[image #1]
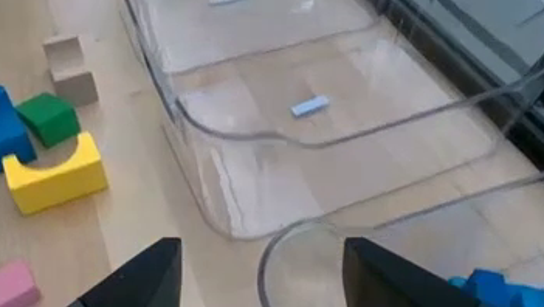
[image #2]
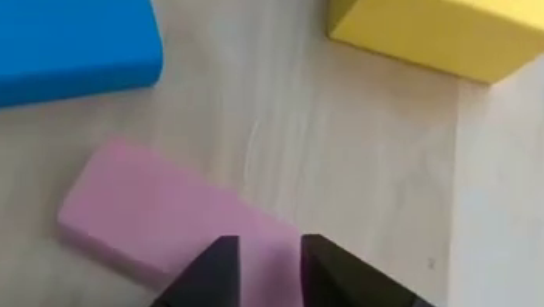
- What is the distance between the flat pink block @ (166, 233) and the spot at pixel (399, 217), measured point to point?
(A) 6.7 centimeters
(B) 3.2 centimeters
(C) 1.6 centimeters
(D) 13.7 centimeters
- (A) 6.7 centimeters
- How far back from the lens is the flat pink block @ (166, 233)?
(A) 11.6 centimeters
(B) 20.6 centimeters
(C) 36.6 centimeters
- (A) 11.6 centimeters
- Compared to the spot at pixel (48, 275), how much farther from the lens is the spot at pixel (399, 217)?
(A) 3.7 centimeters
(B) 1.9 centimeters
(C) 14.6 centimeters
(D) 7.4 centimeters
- (A) 3.7 centimeters
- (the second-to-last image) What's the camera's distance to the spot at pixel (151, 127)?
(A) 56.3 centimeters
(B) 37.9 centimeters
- (B) 37.9 centimeters
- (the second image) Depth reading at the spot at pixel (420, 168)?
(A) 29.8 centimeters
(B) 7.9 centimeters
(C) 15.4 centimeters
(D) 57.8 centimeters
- (C) 15.4 centimeters
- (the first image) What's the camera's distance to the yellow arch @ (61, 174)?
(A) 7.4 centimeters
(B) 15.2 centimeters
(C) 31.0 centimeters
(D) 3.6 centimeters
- (C) 31.0 centimeters
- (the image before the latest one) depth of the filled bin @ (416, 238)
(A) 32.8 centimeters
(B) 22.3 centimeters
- (A) 32.8 centimeters
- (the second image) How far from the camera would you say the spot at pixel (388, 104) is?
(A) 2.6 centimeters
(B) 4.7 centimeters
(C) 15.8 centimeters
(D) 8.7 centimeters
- (C) 15.8 centimeters
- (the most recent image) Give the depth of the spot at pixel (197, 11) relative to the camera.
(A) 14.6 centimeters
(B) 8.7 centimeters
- (A) 14.6 centimeters
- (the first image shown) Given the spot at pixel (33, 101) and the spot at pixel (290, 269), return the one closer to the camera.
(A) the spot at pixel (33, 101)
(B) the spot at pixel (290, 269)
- (B) the spot at pixel (290, 269)
